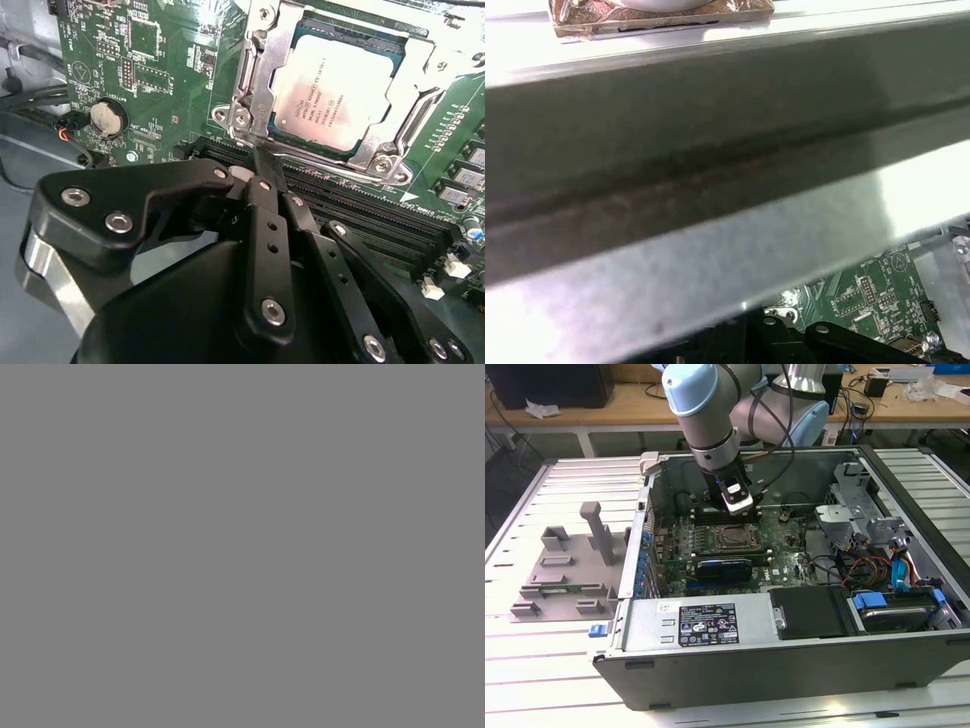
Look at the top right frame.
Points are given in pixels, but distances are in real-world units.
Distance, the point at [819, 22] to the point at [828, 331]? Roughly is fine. Approx. 9 inches
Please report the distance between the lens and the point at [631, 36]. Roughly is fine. Approx. 8 inches
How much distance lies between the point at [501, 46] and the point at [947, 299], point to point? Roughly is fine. Approx. 14 inches
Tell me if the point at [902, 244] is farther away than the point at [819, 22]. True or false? False
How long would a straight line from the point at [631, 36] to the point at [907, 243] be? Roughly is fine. Approx. 9 inches
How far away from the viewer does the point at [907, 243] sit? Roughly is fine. Approx. 8 inches
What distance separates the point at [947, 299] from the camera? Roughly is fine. Approx. 8 inches
